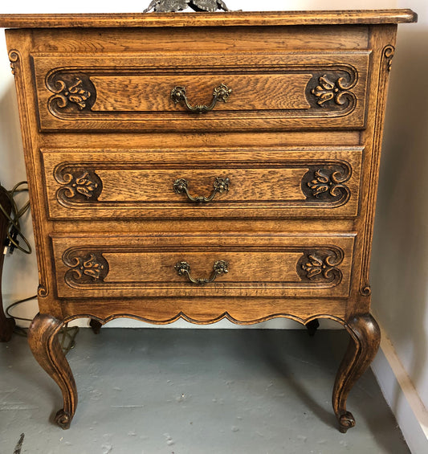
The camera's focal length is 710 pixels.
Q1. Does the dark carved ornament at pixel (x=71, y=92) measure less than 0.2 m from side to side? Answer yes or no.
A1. yes

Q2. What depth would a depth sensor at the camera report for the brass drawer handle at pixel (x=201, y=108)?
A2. 1.28 m

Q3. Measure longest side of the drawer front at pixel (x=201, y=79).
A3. 0.59 m

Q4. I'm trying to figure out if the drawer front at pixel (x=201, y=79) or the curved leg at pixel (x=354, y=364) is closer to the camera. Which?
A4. the drawer front

